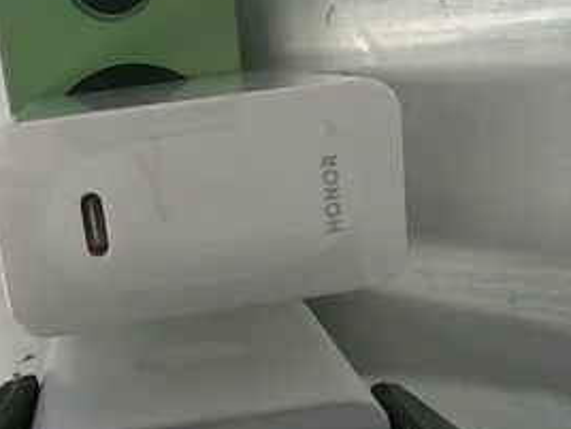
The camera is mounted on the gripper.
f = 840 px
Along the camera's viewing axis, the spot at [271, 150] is 4.6 inches out.
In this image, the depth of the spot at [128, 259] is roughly 4.6 inches.
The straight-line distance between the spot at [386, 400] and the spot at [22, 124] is 2.8 inches.
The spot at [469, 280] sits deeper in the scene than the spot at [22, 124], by 1.9 inches.
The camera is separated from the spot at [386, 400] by 5.4 inches.
